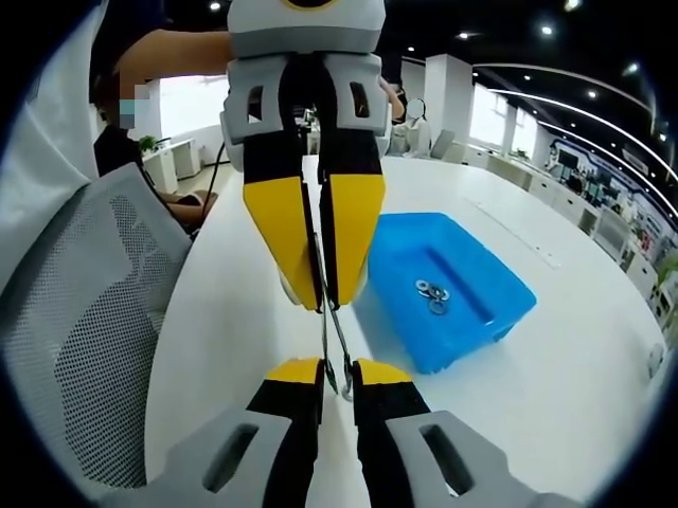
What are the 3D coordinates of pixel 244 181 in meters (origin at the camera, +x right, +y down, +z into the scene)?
(-0.034, -0.027, 0.070)

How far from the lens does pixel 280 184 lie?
0.233 ft

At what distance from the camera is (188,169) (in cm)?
311.5

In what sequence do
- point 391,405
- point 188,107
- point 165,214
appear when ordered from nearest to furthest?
point 391,405, point 165,214, point 188,107

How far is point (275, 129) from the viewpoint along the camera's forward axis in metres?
0.07

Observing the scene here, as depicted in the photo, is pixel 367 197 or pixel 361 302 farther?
pixel 361 302

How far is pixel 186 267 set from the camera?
0.772 feet

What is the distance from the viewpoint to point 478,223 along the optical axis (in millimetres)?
375

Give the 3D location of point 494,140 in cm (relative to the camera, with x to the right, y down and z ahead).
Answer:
(373.0, -289.0, 393.7)

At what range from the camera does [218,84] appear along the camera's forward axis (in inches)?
111.68

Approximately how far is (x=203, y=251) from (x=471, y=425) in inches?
13.71

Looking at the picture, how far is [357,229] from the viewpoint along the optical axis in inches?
2.97

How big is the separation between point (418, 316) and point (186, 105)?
5.12 meters

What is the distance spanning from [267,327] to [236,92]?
0.571 feet

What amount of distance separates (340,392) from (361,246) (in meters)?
0.12

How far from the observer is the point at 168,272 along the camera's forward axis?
0.24 metres

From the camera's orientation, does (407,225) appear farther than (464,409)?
Yes

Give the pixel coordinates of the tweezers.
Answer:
(341, 331)
